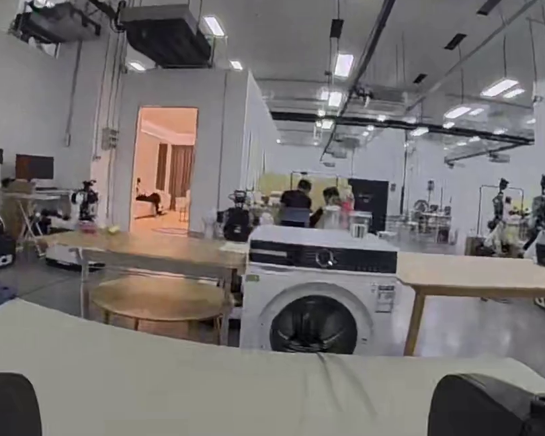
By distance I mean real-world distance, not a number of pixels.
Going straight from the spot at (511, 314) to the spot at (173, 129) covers 6023 mm.
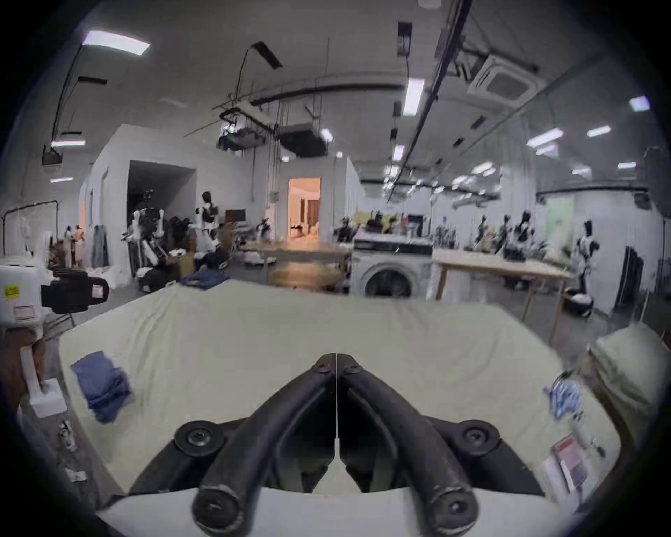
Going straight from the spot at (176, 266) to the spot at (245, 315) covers 2657 mm.
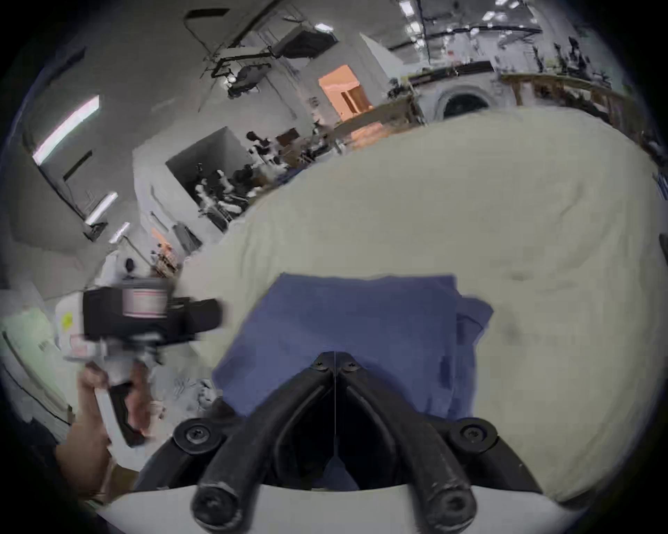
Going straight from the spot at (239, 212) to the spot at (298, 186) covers 2442 mm.
